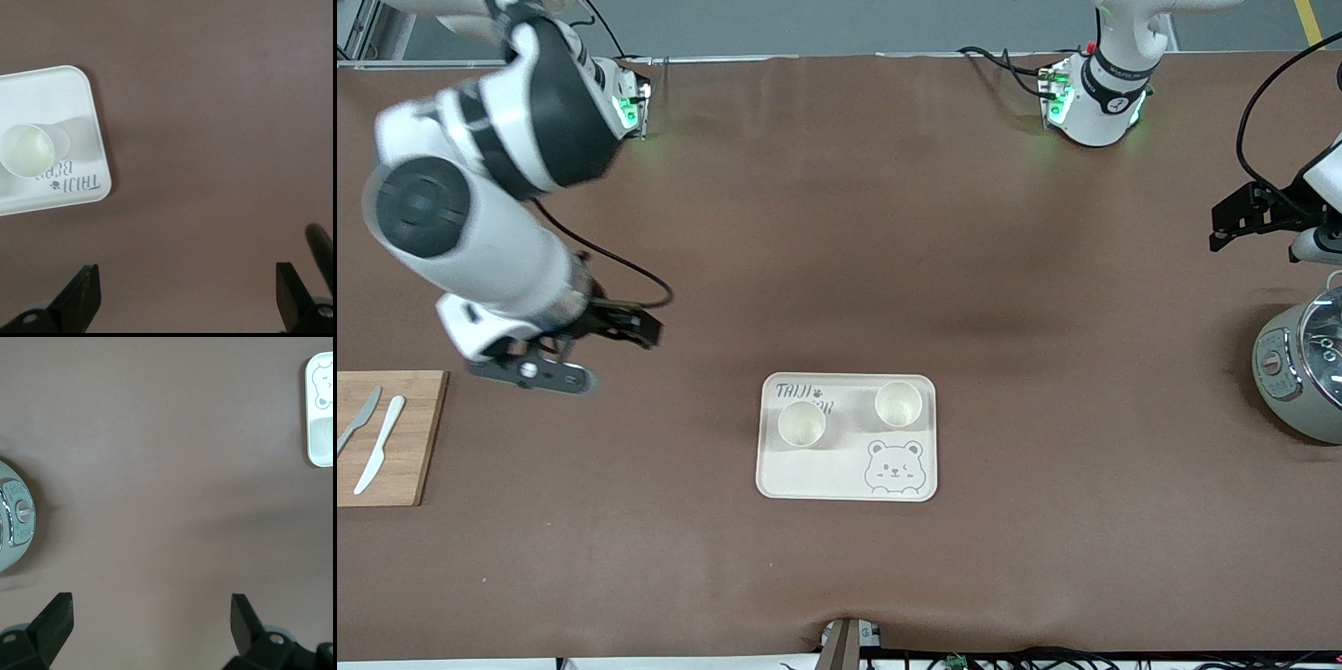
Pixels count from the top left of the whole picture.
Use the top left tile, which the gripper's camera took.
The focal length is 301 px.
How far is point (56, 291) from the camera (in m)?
0.546
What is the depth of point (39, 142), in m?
0.483
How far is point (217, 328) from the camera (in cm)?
56.8
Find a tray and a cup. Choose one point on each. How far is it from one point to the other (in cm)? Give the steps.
Tray: pixel (58, 87), depth ≈ 46.8 cm
Cup: pixel (27, 148), depth ≈ 46.4 cm
Gap across the image ≈ 10.6 cm
Depth gap = 46.8 − 46.4 = 0.4 cm
Straight-line distance = √(gap across the image² + depth gap²) = √(10.6² + 0.4²) = 10.6 cm
